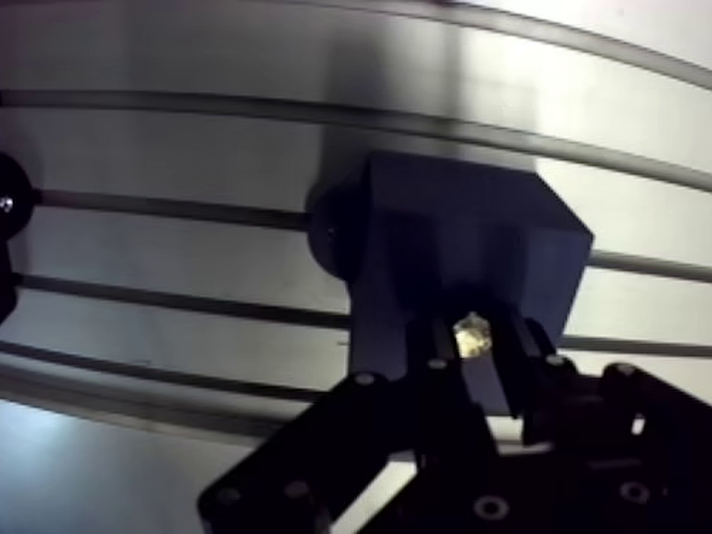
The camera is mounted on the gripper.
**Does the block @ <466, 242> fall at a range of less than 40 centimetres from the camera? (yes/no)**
Yes

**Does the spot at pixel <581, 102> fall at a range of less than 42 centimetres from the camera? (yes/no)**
Yes

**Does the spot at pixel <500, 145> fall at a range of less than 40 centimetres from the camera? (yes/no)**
Yes

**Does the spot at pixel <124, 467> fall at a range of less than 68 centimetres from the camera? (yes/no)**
Yes

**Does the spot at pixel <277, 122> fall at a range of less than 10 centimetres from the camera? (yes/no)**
No

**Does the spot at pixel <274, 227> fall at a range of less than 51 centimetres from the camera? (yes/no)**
Yes

